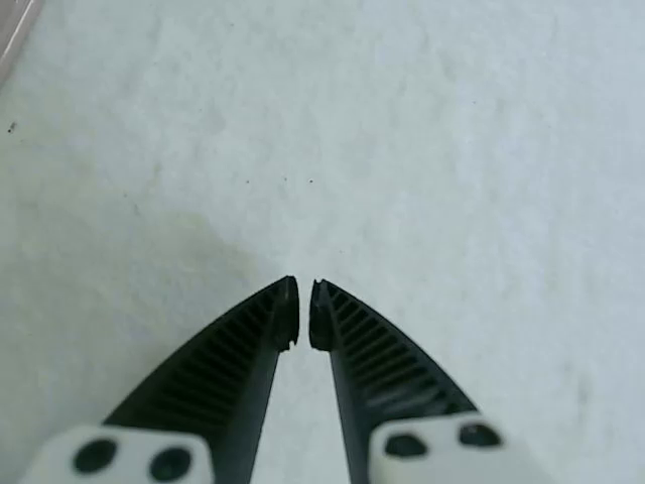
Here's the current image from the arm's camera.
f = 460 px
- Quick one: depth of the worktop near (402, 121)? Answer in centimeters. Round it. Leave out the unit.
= 19
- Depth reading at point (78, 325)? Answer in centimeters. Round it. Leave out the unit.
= 16
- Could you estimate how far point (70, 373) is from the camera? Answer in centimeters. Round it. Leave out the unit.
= 15
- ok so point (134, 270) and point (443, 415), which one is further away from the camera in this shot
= point (134, 270)
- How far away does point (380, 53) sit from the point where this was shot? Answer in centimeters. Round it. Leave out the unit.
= 20
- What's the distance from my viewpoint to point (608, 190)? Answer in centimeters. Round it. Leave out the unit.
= 20
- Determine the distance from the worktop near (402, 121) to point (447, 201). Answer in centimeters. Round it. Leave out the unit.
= 4
